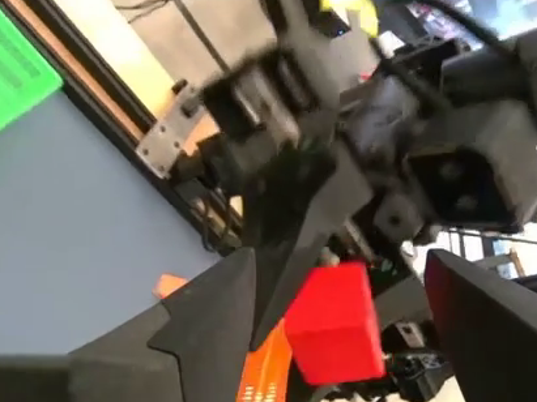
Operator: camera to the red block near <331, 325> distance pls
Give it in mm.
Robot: 144
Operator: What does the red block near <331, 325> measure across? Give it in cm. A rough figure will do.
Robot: 3
